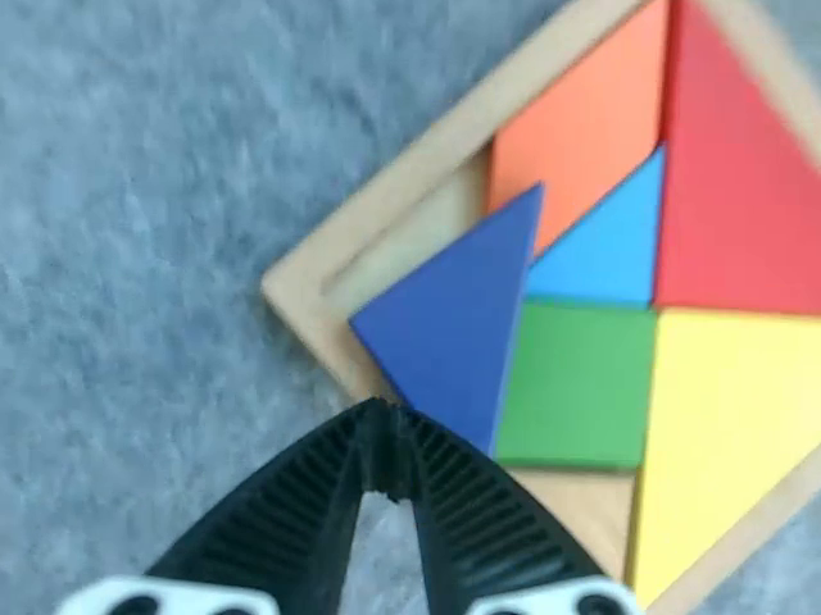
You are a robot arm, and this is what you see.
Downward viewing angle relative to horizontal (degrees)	85°
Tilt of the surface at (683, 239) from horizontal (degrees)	1°
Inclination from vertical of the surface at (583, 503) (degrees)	87°
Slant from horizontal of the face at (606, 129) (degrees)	1°
